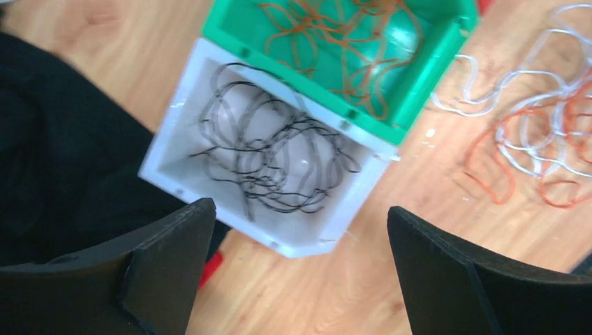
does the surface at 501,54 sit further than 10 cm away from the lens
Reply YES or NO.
YES
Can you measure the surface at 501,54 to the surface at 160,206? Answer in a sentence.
The distance of the surface at 501,54 from the surface at 160,206 is about 36.0 cm.
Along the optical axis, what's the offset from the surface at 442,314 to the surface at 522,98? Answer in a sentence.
In this image, the surface at 522,98 is behind the surface at 442,314 by roughly 19.2 cm.
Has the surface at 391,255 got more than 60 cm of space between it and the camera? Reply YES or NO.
NO
